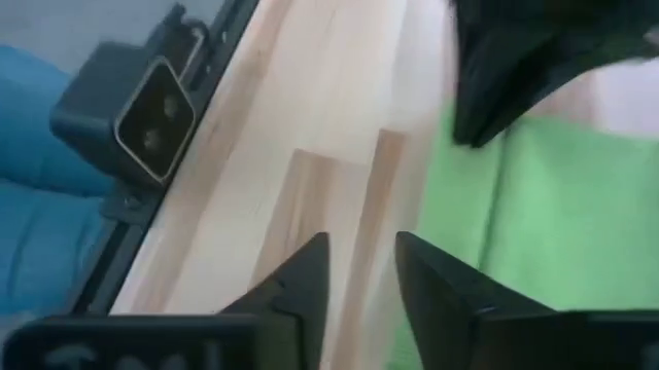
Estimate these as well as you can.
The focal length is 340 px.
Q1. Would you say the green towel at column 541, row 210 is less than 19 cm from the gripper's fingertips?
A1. yes

